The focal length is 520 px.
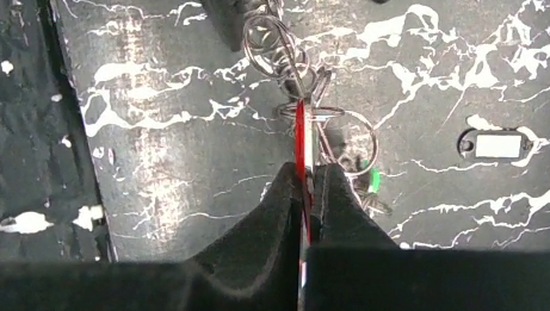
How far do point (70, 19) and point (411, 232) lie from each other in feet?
0.788

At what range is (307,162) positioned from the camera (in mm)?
128

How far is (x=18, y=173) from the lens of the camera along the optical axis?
0.315 meters

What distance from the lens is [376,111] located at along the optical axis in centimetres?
31.5

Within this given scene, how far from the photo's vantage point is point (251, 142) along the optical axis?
0.315 m

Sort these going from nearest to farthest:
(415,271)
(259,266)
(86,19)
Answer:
(415,271) < (259,266) < (86,19)

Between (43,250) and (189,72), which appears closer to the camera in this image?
(189,72)

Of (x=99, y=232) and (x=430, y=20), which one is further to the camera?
(x=99, y=232)

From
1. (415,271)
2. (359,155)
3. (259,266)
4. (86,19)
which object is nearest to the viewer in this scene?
(415,271)

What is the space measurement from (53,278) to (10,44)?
0.988 ft

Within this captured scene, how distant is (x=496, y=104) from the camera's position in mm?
318

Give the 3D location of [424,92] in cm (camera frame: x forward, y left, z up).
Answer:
(31.4, -9.4, 3.9)

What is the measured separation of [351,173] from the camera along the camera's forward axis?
323 millimetres

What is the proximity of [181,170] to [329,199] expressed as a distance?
21.7 cm

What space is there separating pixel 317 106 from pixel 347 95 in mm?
19

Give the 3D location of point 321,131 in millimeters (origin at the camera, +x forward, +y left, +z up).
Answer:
(314, -29, 15)

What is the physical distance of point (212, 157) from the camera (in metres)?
0.316

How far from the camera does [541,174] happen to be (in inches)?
13.05

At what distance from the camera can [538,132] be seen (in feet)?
1.064

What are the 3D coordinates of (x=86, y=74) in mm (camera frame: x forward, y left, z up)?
(301, 104, 46)

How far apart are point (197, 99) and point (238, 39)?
17.9 centimetres

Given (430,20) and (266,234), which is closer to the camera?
(266,234)

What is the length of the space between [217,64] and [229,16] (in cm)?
18.4
